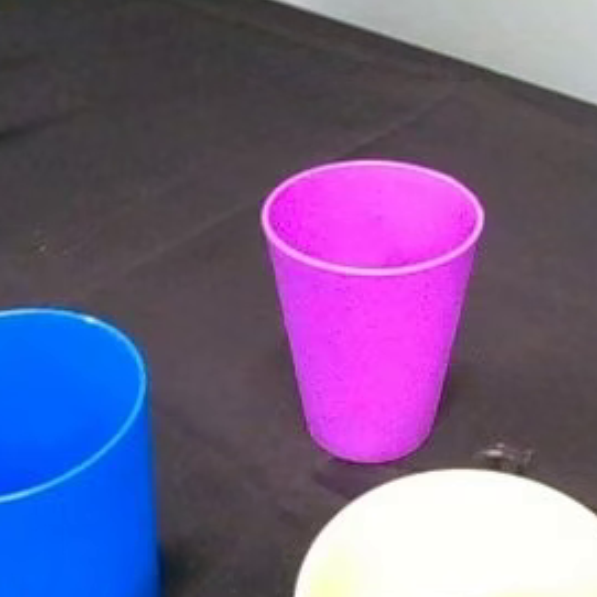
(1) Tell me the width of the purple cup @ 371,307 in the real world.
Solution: ~55 mm
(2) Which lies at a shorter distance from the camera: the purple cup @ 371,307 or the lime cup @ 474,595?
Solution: the lime cup
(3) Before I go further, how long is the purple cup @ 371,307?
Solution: ~94 mm
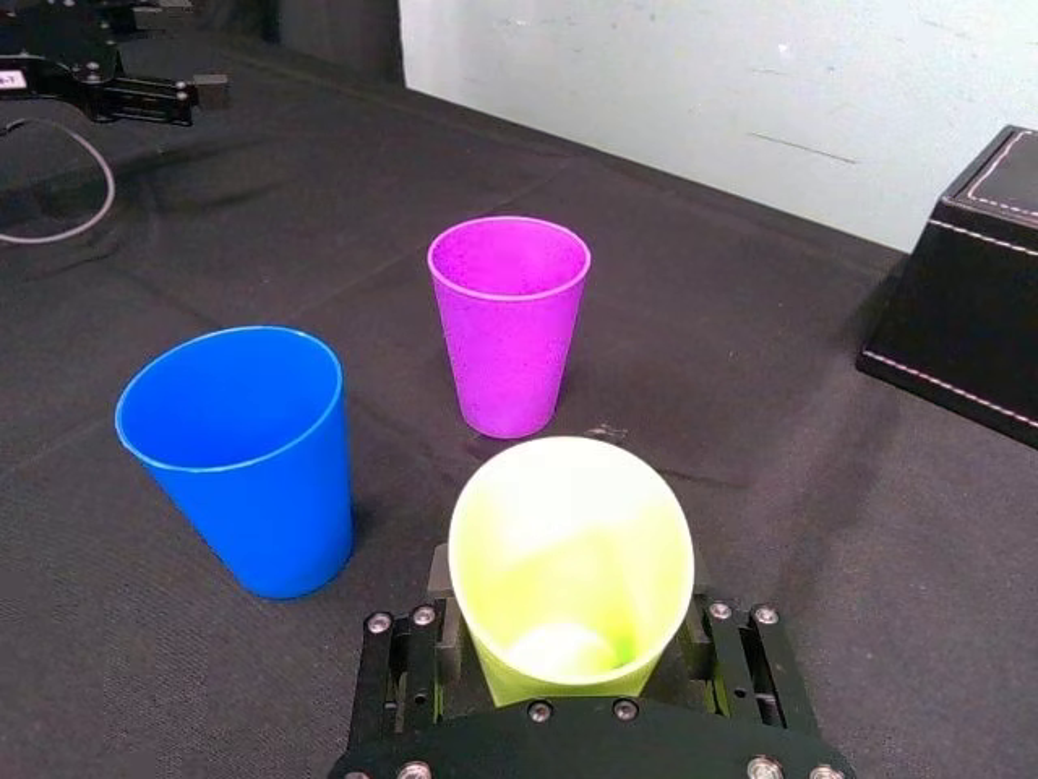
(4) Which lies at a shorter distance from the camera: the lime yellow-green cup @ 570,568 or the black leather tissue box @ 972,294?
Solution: the lime yellow-green cup
